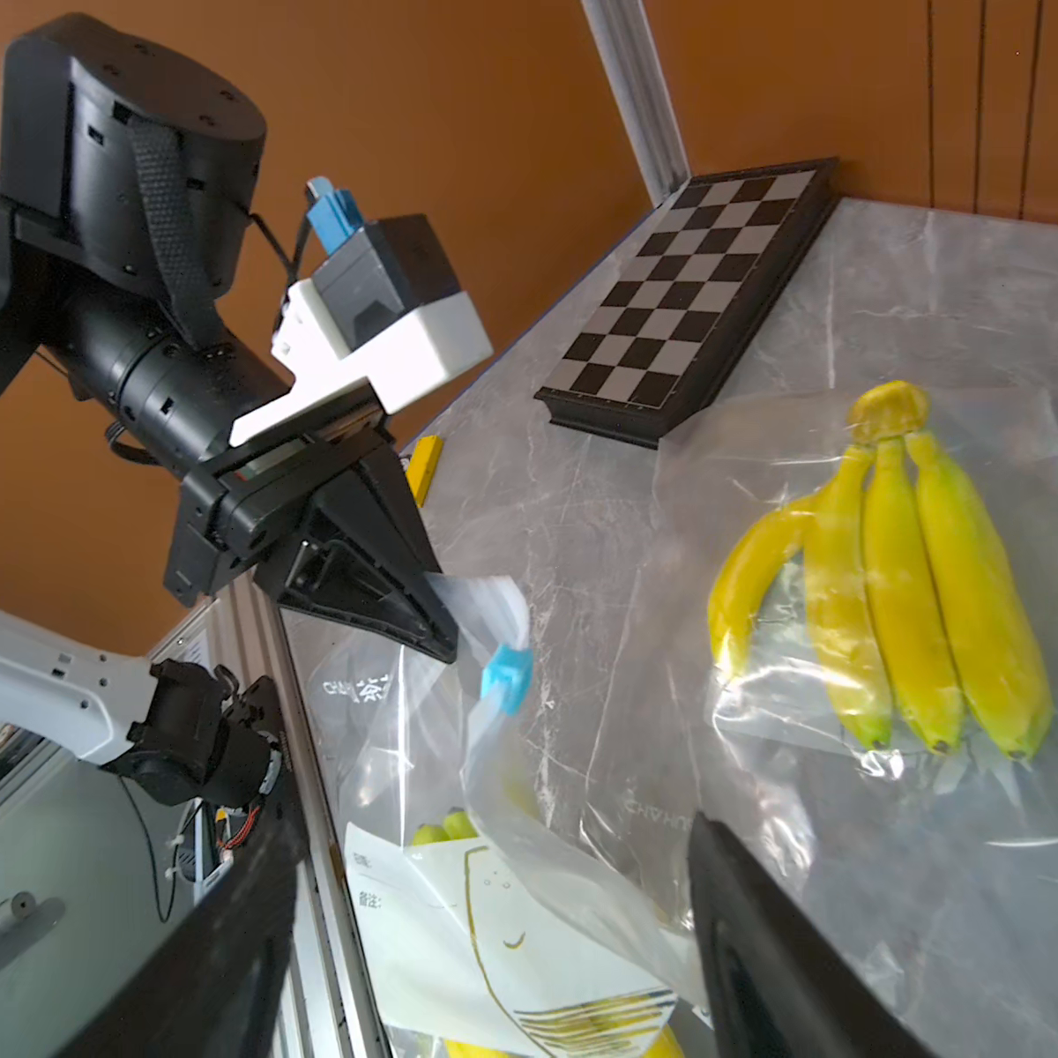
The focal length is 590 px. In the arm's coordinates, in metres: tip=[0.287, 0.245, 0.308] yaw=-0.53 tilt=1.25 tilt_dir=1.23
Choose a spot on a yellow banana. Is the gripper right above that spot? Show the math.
Yellow banana: at (997, 655)
Where the gripper would land: (798, 1017)
Gap right in the picture ≈ 0.137 m
Gap up in the picture ≈ 0.123 m
Picture right, in the arm's axes = (cos(yaw), sin(yaw)) = (cos(-0.53), sin(-0.53)) = (0.863, -0.506)
Picture up, in the arm's axes = (-sin(yaw), cos(yaw)) = (0.506, 0.863)
Move = gap right × picture right + gap up × picture up = 0.137 × (0.863, -0.506) + 0.123 × (0.506, 0.863) = (0.180, 0.037) m
Target = tip + move = (0.287, 0.245) + (0.180, 0.037) = (0.467, 0.282) m
Length of the move = √(0.180² + 0.037²) = 0.184 m
Lined up (within 0.02 m)? 0.184 ≥ 0.02, so no
